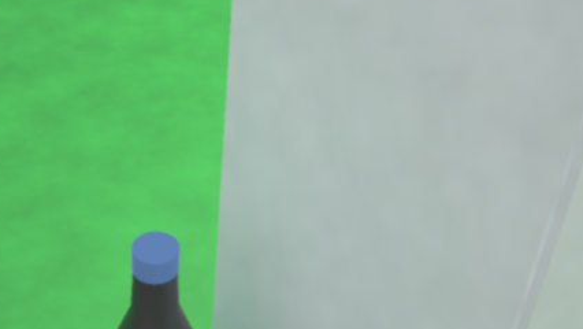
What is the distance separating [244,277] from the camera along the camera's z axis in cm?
69.5

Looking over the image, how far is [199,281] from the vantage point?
90.8 cm

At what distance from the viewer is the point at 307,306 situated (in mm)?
622

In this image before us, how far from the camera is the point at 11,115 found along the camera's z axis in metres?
1.080

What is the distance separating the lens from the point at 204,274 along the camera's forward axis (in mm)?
915
